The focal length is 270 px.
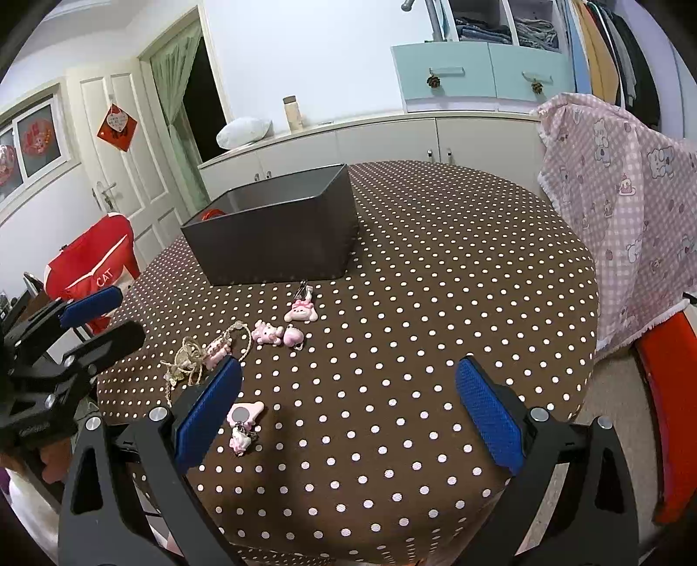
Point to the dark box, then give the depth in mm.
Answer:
(275,231), 188 mm

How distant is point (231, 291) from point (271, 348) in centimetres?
9.0

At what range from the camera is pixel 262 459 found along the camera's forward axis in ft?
0.345

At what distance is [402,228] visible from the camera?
24.8 centimetres

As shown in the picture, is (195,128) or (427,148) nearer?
(427,148)

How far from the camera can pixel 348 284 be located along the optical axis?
198mm

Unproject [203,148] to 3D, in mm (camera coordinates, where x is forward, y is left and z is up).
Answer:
(2036, 1357, 1274)

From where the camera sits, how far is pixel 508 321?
0.140 meters

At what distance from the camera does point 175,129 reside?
171.9 centimetres

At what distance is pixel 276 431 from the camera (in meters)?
0.118

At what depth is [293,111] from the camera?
116.8 cm

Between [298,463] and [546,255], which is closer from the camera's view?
[298,463]

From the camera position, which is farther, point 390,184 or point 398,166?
point 398,166

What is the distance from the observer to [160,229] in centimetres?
167.9

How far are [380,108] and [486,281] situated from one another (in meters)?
1.345

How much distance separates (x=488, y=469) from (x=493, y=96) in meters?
1.110

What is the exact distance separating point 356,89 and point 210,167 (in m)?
0.836

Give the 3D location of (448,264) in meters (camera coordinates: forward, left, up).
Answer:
(0.191, -0.075, 0.015)
